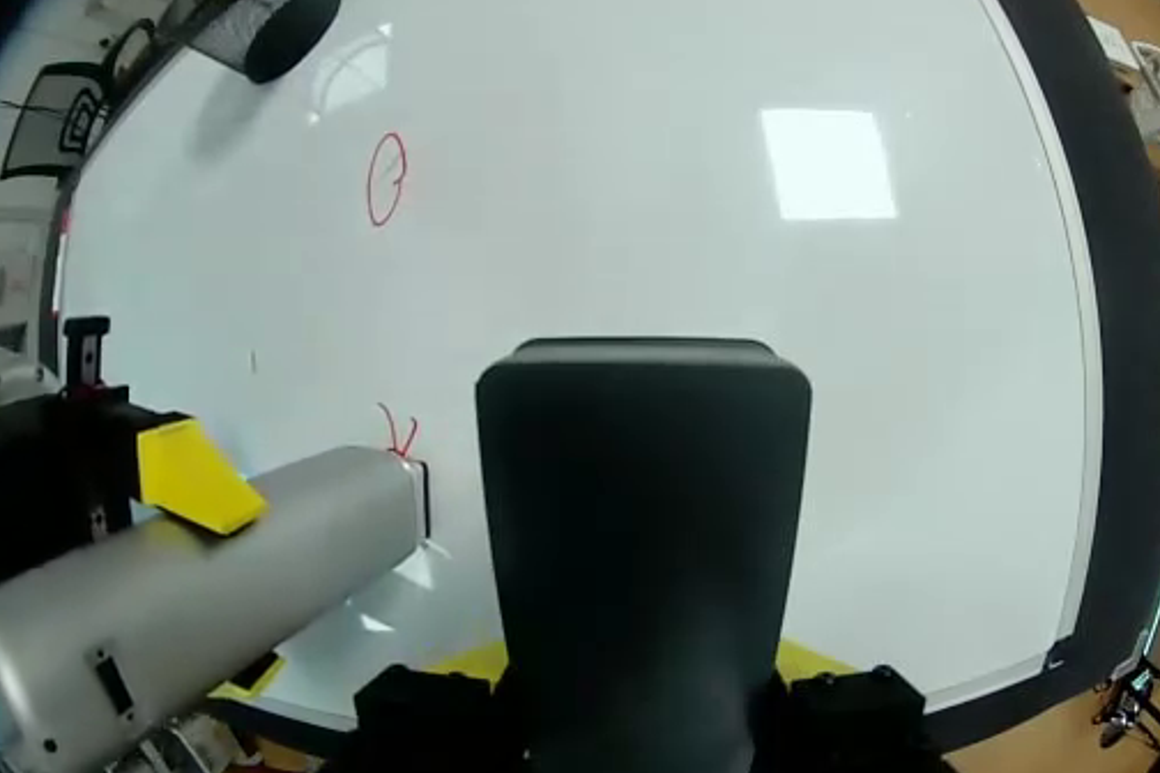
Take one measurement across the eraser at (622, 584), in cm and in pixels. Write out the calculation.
Actual size ≈ 5.0 cm
Edge pixels: (495, 584), (788, 584)
Size in pixels = 788 − 495 = 293 px
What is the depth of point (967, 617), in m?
0.196
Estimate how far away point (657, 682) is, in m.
0.084
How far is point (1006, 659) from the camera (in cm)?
19.9
